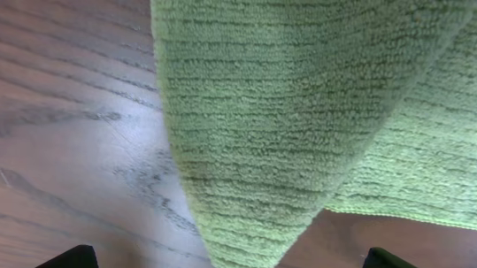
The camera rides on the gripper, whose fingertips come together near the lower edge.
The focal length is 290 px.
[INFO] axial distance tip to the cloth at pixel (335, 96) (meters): 0.046
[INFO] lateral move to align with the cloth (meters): 0.045 to the right
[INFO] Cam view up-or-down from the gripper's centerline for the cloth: up
